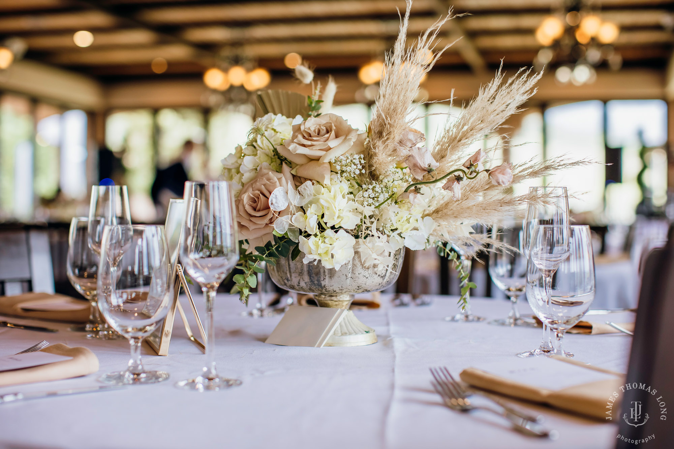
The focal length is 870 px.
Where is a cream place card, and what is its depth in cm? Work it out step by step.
Location: (306, 326)
Edge pixels: (265, 342), (347, 311)
Size in the image = sqrt((347 - 265)**2 + (342 - 311)**2) = 88 px
Actual size ~ 11.2 cm
Distance = focal length * actual size / size in the image = 870 * 11.2 / 88 = 110.7 cm
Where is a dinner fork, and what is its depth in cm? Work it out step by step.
Location: (465, 404)
Edge pixels: (431, 381), (554, 437)
Size in the image = sqrt((554 - 431)**2 + (437 - 381)**2) = 135 px
Actual size ~ 13.1 cm
Distance = focal length * actual size / size in the image = 870 * 13.1 / 135 = 84.4 cm
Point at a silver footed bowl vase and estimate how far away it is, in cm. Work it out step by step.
Location: (338, 289)
Edge pixels: (268, 270), (388, 286)
Size in the image = sqrt((388 - 268)**2 + (286 - 270)**2) = 121 px
Actual size ~ 15.6 cm
Distance = focal length * actual size / size in the image = 870 * 15.6 / 121 = 112.2 cm
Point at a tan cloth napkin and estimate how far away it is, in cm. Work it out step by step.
Location: (554, 398)
Edge pixels: (461, 379), (608, 399)
Size in the image = sqrt((608 - 461)**2 + (399 - 379)**2) = 148 px
Actual size ~ 14.1 cm
Distance = focal length * actual size / size in the image = 870 * 14.1 / 148 = 82.9 cm
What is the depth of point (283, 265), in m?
1.134
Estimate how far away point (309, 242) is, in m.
1.049
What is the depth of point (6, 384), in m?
0.888
